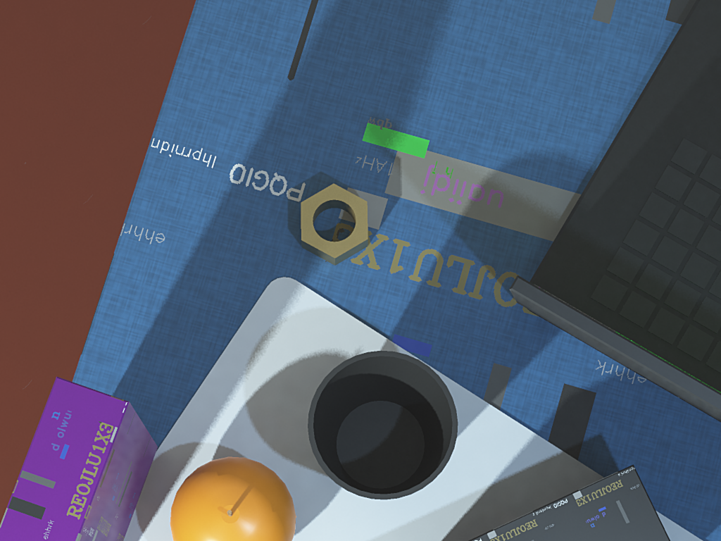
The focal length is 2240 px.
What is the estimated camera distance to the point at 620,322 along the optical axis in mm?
1291

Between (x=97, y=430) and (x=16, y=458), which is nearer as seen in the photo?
(x=97, y=430)

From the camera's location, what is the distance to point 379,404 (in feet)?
4.222

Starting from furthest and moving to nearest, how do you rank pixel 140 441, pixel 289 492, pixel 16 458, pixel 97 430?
pixel 16 458 > pixel 289 492 > pixel 140 441 > pixel 97 430

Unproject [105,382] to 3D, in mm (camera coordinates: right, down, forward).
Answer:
(-147, 65, 1294)

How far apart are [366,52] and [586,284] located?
192 millimetres

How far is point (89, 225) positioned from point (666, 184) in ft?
3.012

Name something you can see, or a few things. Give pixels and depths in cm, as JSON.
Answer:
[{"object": "cup", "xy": [382, 425], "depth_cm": 128.4}]

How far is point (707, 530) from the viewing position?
1.278m

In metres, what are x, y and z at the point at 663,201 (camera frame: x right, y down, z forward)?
(0.177, -0.040, 1.305)

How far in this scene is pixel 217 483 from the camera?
122.1 centimetres

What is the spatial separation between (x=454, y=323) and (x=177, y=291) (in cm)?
16.3

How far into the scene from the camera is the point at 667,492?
1.283 meters

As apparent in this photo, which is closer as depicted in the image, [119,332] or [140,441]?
[140,441]

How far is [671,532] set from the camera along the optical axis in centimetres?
127.7

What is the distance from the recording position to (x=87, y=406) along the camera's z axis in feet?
3.650

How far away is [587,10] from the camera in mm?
1342

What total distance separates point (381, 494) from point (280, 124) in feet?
0.824
